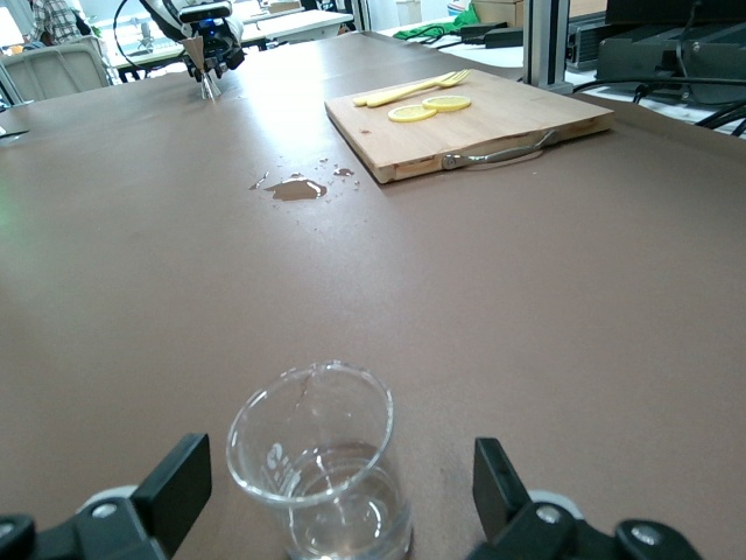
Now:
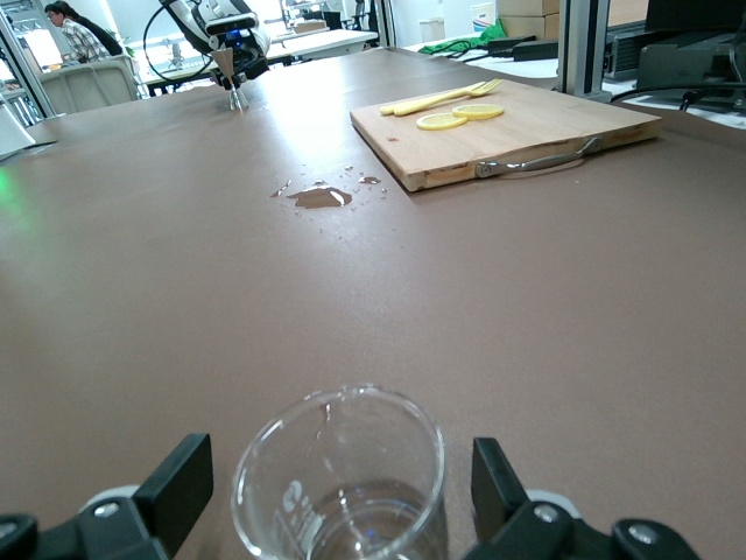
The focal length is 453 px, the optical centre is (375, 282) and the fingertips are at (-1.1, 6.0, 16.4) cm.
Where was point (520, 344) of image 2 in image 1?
[475, 325]
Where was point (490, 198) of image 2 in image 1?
[455, 190]
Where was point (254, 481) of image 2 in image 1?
[244, 440]
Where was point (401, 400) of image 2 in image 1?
[359, 372]
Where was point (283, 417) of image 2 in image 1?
[266, 389]
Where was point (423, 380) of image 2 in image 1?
[389, 358]
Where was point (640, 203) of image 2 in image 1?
[589, 193]
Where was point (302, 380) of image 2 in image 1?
[282, 361]
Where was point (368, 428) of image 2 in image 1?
[335, 398]
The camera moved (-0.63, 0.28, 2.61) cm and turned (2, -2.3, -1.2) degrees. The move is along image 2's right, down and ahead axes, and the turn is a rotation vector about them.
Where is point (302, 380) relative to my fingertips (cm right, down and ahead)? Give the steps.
Same point in image 1: (282, 361)
Lens distortion: small
Without the rotation = (282, 361) rotated by (-2, 2.3, 1.2) degrees = (298, 375)
Parallax in y = 375 − 380 = -5 px, too small to triangulate
Estimated depth ≈ 21.3 cm
Right of the camera = (x − centre x) × depth ÷ focal length = (302 − 375) × 21.3 ÷ 453 = -3.4 cm
Down from the camera = (y − centre y) × depth ÷ focal length = (380 − 282) × 21.3 ÷ 453 = 4.6 cm
Offset = (right, down, depth) − fingertips = (-3.4, 4.6, 21.3) − (-1.1, 6.0, 16.4) = (-2.3, -1.4, 4.9) cm
Would closing now pinch that exact spot? no
